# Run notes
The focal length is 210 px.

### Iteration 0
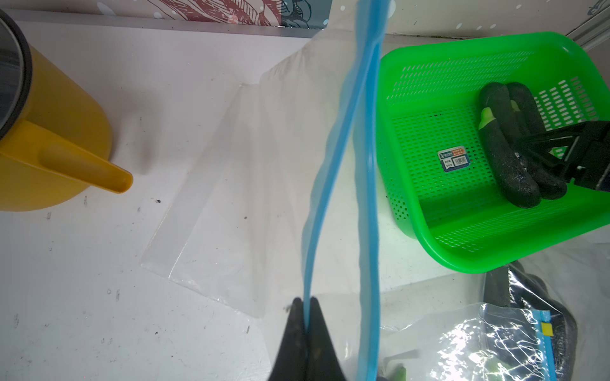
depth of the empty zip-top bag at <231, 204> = 29.5 cm
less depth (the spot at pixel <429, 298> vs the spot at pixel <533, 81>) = the spot at pixel <429, 298>
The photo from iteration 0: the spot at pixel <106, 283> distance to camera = 25.4 cm
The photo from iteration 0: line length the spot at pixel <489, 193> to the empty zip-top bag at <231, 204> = 41.7 cm

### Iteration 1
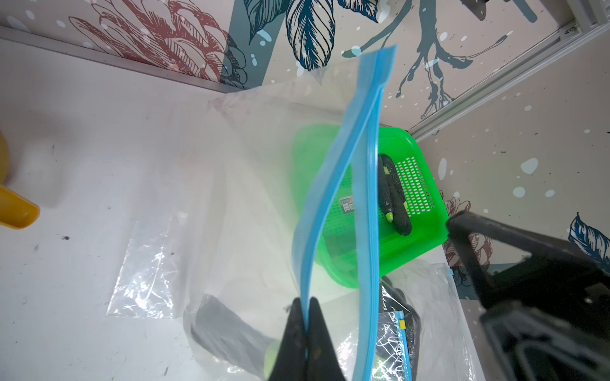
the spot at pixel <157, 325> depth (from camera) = 26.9 cm
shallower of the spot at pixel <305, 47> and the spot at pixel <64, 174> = the spot at pixel <64, 174>
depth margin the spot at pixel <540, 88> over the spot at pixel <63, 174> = 23.0 cm
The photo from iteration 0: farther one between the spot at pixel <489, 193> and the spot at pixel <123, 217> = the spot at pixel <489, 193>
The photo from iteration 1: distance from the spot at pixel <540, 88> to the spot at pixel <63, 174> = 92.0 cm
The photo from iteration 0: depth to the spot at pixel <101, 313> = 24.7 cm
